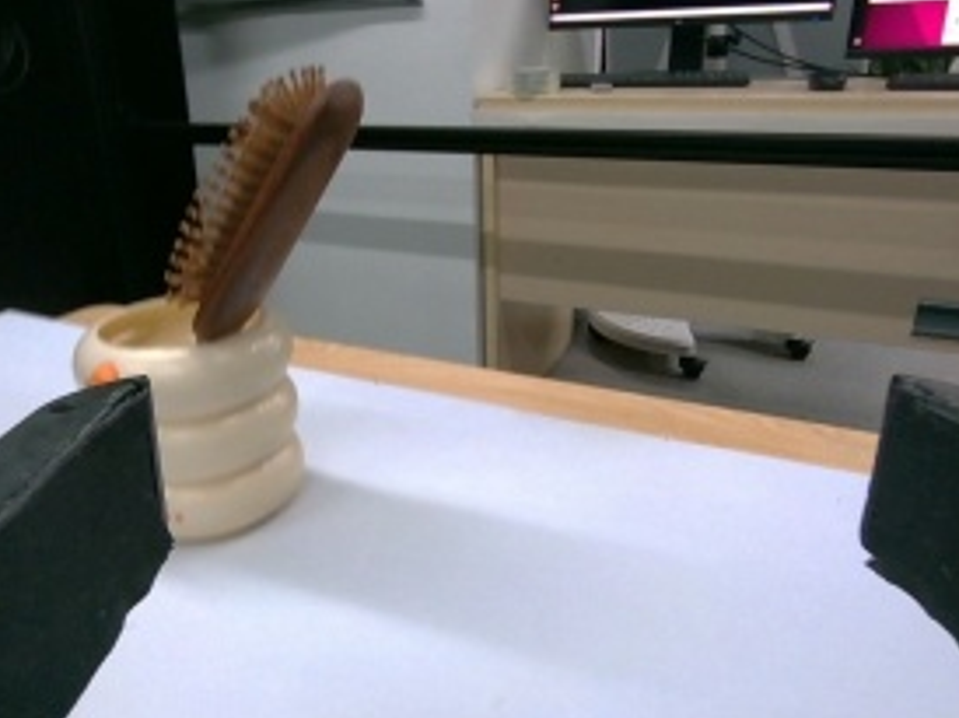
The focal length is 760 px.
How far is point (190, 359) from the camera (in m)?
0.334
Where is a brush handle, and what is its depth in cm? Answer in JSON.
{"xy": [239, 278], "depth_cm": 31.9}
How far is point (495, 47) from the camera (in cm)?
152.2
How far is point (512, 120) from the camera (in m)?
1.430
